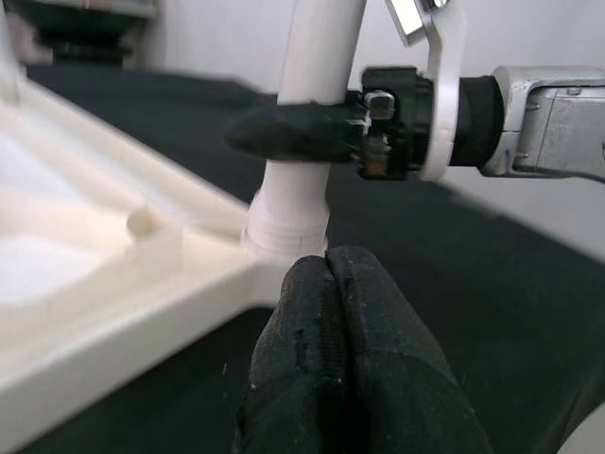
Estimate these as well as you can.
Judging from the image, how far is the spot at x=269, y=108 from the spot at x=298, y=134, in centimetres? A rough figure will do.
2 centimetres
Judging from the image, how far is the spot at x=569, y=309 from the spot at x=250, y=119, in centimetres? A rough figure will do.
36 centimetres
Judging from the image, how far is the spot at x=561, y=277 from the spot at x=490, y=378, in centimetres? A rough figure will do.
22 centimetres
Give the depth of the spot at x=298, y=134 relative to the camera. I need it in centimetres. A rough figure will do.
19 centimetres
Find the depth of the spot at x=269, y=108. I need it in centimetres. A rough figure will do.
20 centimetres
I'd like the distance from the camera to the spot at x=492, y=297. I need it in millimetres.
363 millimetres
